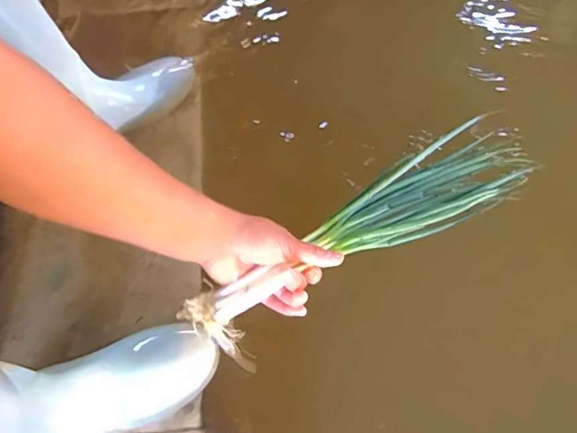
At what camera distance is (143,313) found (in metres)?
0.548

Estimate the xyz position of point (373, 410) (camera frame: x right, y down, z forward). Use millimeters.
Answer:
(120, 274, 654)

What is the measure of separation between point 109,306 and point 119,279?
0.034m

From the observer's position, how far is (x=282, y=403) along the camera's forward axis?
63.2 cm

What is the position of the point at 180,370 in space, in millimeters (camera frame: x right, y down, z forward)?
(-113, 160, 483)

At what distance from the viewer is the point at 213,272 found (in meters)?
0.451

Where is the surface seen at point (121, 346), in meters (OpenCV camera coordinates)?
(-0.176, 0.136, 0.486)

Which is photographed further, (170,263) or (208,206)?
(170,263)

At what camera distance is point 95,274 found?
55.7 cm

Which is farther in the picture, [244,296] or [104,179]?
[244,296]

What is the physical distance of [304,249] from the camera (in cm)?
46.3

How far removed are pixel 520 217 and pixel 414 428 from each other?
0.364 metres

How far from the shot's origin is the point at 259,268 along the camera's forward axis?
1.516 ft

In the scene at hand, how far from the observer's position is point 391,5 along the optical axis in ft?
4.248

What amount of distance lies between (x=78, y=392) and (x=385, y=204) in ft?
1.209

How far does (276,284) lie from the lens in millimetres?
455

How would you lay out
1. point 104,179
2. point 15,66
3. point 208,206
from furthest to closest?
point 208,206 → point 104,179 → point 15,66

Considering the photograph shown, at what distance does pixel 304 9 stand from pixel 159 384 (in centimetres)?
128.8

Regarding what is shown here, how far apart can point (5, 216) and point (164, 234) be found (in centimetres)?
30.4

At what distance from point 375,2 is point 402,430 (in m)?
1.147

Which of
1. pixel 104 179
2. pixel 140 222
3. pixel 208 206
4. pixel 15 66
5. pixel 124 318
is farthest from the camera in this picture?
pixel 124 318

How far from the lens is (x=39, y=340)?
56.0cm
